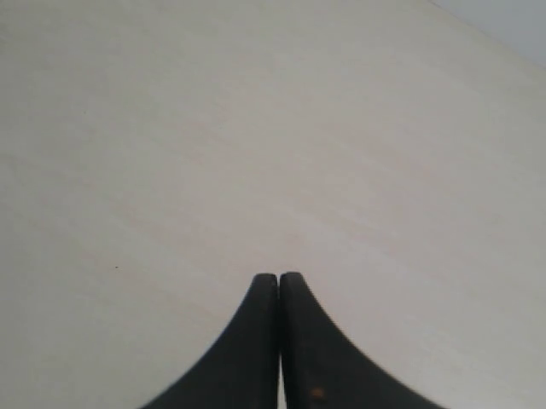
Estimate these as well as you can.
camera depth of the spot at (302, 231) (metres) ... 0.284
measured depth of the spot at (500, 164) (metres) ... 0.426
deeper object, the spot at (77, 179) vs the spot at (35, 396) ... spot at (77, 179)
